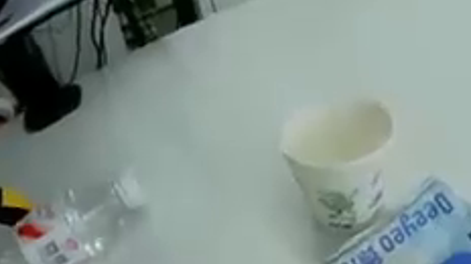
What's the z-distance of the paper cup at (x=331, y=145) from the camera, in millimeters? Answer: about 291 millimeters
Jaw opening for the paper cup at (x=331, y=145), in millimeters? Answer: about 56 millimeters
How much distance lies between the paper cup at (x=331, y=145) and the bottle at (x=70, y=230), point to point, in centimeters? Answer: about 21.3 centimeters
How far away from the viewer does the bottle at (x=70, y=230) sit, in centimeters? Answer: about 29.9 centimeters
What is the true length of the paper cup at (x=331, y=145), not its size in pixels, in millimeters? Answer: about 83 millimeters
